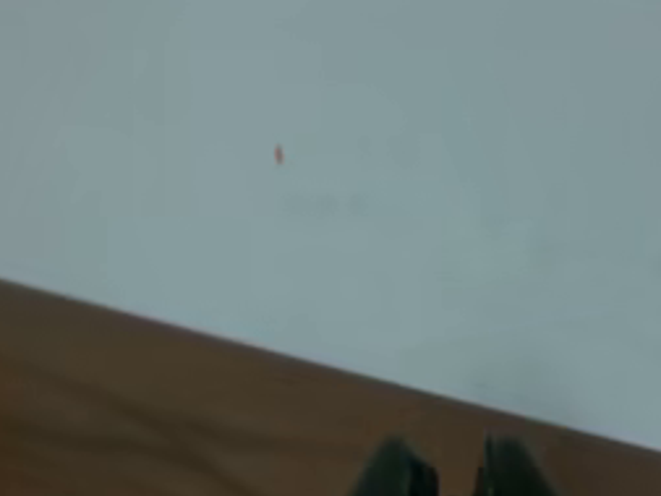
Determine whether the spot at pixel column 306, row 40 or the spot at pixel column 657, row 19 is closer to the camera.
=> spot at pixel column 657, row 19
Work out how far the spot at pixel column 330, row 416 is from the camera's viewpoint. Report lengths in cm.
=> 58.1
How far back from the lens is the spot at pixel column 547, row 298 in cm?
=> 50.9
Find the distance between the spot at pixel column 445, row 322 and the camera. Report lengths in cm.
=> 55.5
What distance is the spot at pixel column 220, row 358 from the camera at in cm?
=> 63.8
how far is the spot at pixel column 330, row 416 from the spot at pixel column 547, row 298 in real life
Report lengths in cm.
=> 17.0
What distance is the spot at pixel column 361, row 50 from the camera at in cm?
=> 47.9
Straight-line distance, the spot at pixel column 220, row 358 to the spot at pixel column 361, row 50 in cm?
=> 26.6
